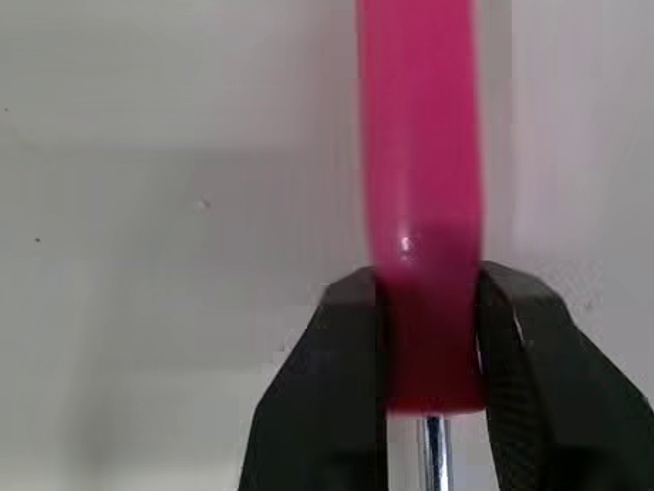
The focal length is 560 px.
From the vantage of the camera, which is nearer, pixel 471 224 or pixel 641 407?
pixel 641 407

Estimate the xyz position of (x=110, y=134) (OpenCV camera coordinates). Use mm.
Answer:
(-40, -21, 107)

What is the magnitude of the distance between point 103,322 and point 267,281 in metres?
0.031

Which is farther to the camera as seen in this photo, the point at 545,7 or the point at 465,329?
the point at 545,7

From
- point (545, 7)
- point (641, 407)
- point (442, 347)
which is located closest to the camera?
point (641, 407)

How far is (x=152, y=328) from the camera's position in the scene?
10.5 cm

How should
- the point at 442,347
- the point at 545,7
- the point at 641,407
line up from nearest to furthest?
1. the point at 641,407
2. the point at 442,347
3. the point at 545,7

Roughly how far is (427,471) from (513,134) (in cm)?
6.5

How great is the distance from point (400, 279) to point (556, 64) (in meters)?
0.057

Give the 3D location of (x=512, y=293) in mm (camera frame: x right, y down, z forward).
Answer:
(27, 7, 78)

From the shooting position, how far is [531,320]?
0.072 meters

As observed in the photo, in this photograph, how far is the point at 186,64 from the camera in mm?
108

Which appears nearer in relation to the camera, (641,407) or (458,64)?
(641,407)

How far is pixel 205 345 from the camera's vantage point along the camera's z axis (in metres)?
0.105

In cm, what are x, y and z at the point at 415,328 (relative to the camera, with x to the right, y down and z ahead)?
(1.4, 1.3, 8.8)

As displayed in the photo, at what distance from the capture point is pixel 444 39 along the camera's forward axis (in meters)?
0.091

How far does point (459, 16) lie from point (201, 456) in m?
0.090

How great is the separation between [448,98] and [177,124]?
2.00 inches

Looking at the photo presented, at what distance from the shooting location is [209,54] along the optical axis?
0.107 meters

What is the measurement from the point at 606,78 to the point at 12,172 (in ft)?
0.382

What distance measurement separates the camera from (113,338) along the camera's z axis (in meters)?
0.105

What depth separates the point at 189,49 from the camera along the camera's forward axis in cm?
10.8

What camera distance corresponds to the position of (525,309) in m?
0.074
